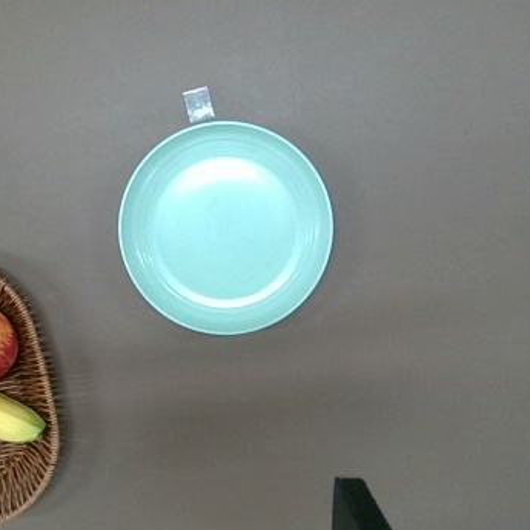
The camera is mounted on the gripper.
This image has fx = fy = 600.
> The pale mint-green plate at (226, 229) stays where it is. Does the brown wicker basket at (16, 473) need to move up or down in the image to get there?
up
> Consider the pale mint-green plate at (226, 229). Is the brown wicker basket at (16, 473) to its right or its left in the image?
left
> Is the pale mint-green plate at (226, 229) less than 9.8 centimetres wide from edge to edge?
no
